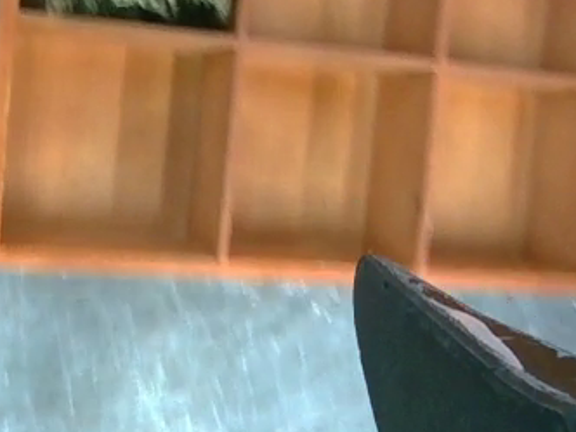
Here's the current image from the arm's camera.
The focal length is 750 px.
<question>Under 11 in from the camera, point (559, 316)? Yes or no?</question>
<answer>no</answer>
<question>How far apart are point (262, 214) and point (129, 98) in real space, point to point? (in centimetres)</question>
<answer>roughly 7.8 cm</answer>
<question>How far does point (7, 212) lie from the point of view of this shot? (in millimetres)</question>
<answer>roughly 291 mm</answer>
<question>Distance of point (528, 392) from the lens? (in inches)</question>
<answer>roughly 3.6 in</answer>
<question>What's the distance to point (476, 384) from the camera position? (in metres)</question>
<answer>roughly 0.101 m</answer>
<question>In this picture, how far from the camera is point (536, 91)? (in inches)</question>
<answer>roughly 14.9 in</answer>
